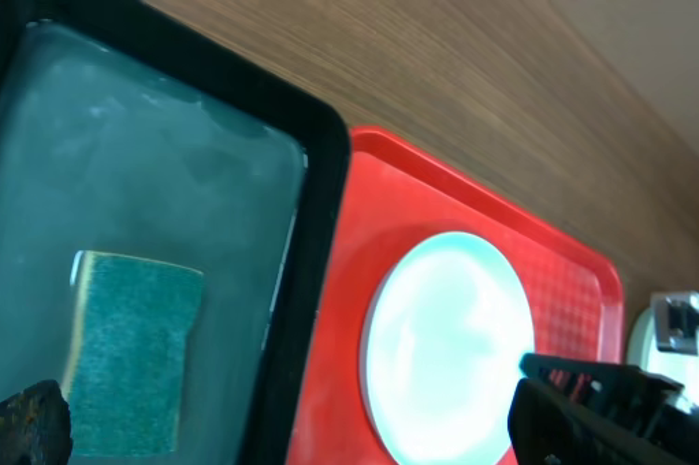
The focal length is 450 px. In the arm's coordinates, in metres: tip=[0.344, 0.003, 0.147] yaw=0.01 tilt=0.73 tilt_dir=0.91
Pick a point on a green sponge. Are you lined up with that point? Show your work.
Green sponge: at (132, 352)
Going straight down, the gripper lands at: (150, 339)
Error right in the picture ≈ -0.008 m
Error up in the picture ≈ -0.006 m
Picture right, in the arm's axes = (cos(yaw), sin(yaw)) = (cos(0.01), sin(0.01)) = (1.000, 0.010)
Picture up, in the arm's axes = (-sin(yaw), cos(yaw)) = (-0.010, 1.000)
Move = error right × picture right + error up × picture up = -0.008 × (1.000, 0.010) + (-0.006) × (-0.010, 1.000) = (-0.008, -0.006) m
Target = tip + move = (0.344, 0.003) + (-0.008, -0.006) = (0.336, -0.003) m
Distance to move = √((-0.008)² + (-0.006)²) = 0.010 m
Lined up (within 0.02 m)? 0.010 < 0.02, so yes
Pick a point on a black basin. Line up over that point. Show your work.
Black basin: at (193, 163)
Going straight down, the gripper lands at: (150, 339)
Error right in the picture ≈ 0.026 m
Error up in the picture ≈ 0.095 m
Picture right, in the arm's axes = (cos(yaw), sin(yaw)) = (cos(0.01), sin(0.01)) = (1.000, 0.010)
Picture up, in the arm's axes = (-sin(yaw), cos(yaw)) = (-0.010, 1.000)
Move = error right × picture right + error up × picture up = 0.026 × (1.000, 0.010) + 0.095 × (-0.010, 1.000) = (0.025, 0.095) m
Target = tip + move = (0.344, 0.003) + (0.025, 0.095) = (0.369, 0.098) m
Distance to move = √(0.025² + 0.095²) = 0.098 m
Lined up before moving (within 0.02 m)? 0.098 ≥ 0.02, so no
